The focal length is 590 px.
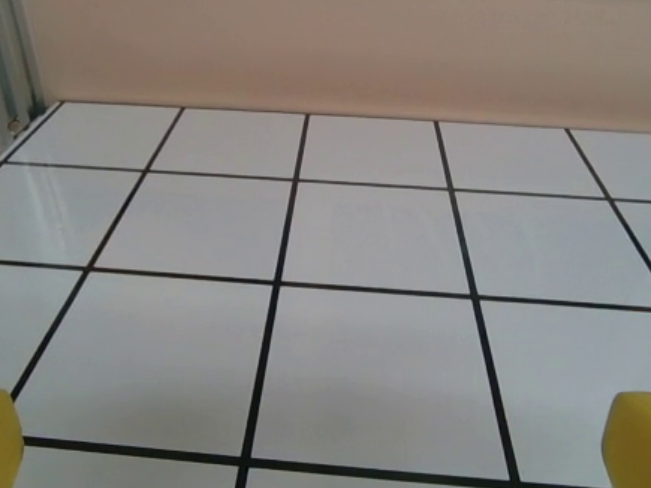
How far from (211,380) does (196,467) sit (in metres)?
0.04

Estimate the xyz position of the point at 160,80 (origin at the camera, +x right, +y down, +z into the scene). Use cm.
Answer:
(-14.1, -14.0, 49.2)

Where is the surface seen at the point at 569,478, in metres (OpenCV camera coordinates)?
(0.090, 0.086, 0.226)

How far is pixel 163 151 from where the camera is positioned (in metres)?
0.41

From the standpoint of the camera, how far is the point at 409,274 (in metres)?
0.31

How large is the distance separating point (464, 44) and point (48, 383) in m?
0.38

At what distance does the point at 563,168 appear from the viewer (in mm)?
408

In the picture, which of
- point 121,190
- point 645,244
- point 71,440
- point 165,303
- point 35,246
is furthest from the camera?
point 121,190

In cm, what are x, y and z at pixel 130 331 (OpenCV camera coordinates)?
(-9.0, 4.0, 27.4)

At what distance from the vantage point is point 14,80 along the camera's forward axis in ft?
1.56

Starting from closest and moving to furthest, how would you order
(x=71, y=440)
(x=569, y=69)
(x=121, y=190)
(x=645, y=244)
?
(x=71, y=440), (x=645, y=244), (x=121, y=190), (x=569, y=69)

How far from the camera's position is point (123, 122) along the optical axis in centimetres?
44.1

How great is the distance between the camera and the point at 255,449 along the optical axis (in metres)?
0.23

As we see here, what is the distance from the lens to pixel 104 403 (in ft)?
0.79

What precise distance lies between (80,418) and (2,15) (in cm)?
36.4

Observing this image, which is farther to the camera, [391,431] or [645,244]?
[645,244]

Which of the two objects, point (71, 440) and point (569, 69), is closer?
point (71, 440)

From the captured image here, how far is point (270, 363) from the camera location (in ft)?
0.86

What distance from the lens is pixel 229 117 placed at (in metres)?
0.45

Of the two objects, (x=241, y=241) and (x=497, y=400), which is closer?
(x=497, y=400)

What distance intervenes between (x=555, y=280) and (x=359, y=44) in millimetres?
250

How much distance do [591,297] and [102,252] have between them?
0.26 m

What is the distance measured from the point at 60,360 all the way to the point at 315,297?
0.12 m
